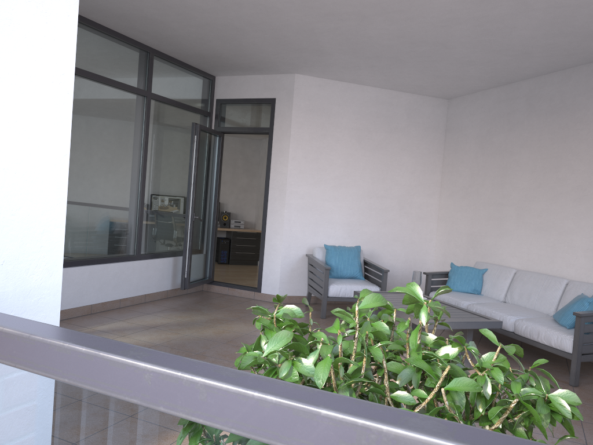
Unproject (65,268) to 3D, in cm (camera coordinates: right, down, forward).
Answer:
(-220, 44, 490)

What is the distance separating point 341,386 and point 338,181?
597cm

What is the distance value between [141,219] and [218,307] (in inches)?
52.9

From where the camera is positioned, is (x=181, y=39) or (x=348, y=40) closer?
(x=348, y=40)

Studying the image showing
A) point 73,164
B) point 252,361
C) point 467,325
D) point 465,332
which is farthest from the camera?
point 73,164

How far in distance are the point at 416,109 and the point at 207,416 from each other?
22.8 feet

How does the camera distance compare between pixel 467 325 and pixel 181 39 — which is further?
pixel 181 39

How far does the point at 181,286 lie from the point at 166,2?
3263 millimetres

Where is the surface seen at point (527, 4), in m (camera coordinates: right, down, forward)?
(1.72, -1.62, 3.82)

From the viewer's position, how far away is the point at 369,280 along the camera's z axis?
650cm

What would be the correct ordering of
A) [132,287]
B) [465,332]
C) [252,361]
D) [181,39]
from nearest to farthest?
[252,361]
[465,332]
[181,39]
[132,287]

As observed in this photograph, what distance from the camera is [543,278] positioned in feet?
17.1

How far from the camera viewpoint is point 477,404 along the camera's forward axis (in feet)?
2.93

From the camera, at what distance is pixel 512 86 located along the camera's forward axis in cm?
606

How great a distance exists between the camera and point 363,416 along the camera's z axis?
1.58 ft

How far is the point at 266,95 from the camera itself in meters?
6.59

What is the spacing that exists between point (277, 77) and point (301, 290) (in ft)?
8.95

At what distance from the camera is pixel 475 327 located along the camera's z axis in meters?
4.05

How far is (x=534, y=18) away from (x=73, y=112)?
4.14 meters

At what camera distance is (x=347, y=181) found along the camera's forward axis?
22.2 ft

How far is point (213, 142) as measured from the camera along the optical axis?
6710mm

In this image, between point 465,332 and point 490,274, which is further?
point 490,274

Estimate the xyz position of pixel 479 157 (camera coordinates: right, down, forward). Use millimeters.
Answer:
(2325, -822, 6534)
